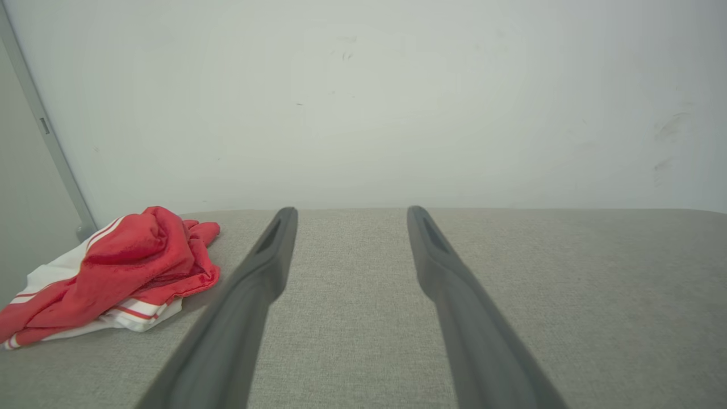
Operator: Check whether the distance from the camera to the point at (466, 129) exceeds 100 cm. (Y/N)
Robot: N.
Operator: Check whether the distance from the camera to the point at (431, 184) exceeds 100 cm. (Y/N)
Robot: N.
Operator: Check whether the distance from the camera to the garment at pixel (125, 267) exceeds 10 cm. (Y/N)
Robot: Y.
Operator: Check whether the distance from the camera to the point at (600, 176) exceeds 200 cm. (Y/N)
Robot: N.
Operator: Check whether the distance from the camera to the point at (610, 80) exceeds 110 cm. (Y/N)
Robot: N.
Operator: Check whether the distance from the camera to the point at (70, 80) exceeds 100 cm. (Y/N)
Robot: N.
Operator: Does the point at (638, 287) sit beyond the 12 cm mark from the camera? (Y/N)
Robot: Y.
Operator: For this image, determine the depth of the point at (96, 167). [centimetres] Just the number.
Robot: 67.1
